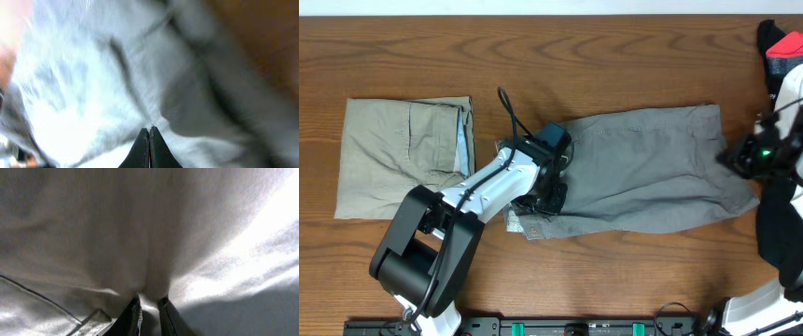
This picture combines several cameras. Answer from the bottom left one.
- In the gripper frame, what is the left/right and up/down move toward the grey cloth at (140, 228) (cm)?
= left: 0.5, then up: 4.8
